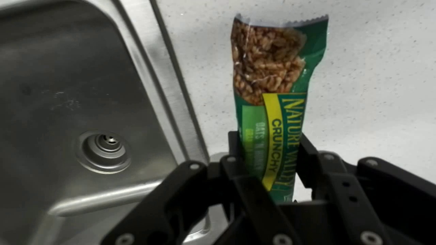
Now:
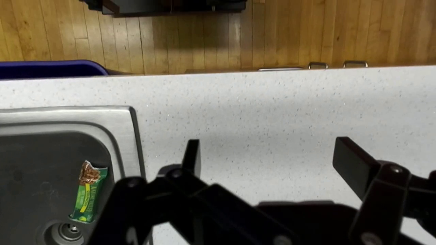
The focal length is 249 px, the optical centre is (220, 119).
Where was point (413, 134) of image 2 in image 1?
out of view
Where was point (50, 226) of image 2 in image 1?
[85, 139]
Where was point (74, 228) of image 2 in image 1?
[111, 139]
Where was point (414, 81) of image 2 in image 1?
out of view
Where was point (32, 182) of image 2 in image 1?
[45, 94]
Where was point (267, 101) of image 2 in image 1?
out of view
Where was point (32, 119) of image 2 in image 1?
out of view
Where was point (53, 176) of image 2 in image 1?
[65, 83]
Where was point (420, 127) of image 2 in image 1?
out of view
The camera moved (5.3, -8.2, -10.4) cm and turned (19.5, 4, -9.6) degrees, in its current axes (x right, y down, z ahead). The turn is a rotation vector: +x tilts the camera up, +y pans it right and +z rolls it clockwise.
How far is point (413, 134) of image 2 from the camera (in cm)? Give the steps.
Match in image 1: out of view, so can't triangulate
Depth ≈ 42.4 cm
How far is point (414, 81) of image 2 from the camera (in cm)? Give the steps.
Match in image 1: out of view, so can't triangulate
Depth ≈ 40.0 cm
